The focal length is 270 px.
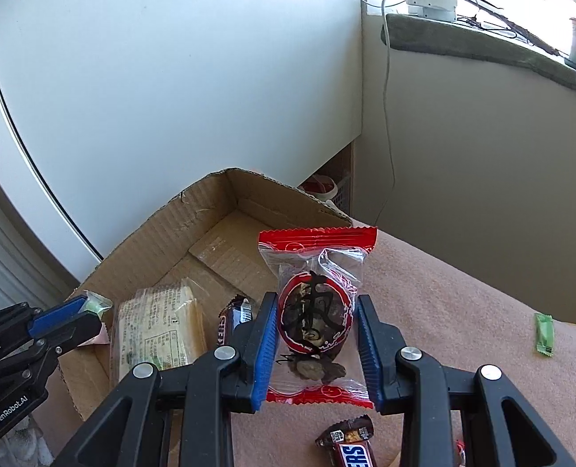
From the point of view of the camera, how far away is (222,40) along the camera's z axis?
27.5 centimetres

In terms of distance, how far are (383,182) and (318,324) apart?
65.4cm

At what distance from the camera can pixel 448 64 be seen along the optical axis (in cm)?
38.6

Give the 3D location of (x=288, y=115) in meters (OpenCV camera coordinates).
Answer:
(-0.002, -0.200, 0.435)

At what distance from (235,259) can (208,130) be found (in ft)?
0.593

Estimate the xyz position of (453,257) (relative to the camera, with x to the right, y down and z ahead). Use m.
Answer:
(0.450, 0.067, 0.649)

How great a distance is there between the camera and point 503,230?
1.620ft

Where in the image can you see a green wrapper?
(544,334)

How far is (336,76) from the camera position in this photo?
1.573 ft

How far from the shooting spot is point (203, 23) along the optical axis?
0.243m

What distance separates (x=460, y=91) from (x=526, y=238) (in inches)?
14.60

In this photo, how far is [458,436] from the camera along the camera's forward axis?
13.2 cm

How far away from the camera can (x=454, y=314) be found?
0.651 ft

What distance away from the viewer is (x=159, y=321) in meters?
0.184

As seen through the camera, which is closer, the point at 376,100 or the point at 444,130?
the point at 444,130

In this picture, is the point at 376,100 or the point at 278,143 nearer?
the point at 278,143

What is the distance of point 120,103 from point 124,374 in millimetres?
254

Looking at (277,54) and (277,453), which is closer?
(277,453)
